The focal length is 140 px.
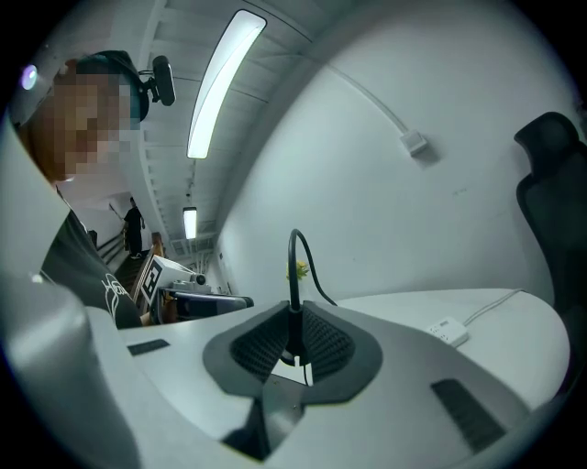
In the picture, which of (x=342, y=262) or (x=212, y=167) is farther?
(x=212, y=167)

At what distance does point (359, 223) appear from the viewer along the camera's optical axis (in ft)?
2.25

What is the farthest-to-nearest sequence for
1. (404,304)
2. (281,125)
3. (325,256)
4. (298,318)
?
(281,125) → (325,256) → (404,304) → (298,318)

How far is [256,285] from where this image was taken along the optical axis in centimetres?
182.4

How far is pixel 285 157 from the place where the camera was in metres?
1.02

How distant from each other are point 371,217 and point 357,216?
7.4cm

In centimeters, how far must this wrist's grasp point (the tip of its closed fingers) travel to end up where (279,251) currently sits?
118.6

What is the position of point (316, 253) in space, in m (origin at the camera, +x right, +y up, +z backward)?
(0.154, -0.134, -0.937)

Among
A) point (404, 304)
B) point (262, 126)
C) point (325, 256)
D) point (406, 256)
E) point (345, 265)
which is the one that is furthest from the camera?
point (262, 126)

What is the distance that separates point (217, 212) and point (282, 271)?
2.37 m

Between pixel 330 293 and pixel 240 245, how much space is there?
1.57 meters

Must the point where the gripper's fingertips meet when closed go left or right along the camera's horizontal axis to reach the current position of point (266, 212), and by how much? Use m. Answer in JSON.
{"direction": "left", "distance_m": 0.271}

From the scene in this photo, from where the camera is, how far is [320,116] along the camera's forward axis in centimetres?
72.6

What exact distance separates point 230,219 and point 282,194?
4.808ft

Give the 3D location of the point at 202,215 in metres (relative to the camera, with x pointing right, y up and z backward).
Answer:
(-2.023, 0.399, -2.694)

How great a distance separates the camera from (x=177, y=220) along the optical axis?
92.33 inches

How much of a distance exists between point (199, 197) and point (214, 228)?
1268mm

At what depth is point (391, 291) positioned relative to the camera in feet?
1.95

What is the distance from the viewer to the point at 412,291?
0.51m

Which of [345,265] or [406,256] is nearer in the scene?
[406,256]

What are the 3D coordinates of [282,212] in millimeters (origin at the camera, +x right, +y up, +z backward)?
(-106, 185, -1157)

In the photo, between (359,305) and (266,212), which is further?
(266,212)

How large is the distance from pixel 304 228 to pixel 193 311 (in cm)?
89.3

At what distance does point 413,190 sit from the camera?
47.2cm

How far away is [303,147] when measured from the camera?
0.88 meters

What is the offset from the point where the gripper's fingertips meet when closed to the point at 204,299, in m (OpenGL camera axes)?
(-0.098, -0.024, -0.029)

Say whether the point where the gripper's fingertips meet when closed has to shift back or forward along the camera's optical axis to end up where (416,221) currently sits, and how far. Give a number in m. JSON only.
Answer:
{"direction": "forward", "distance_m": 0.374}
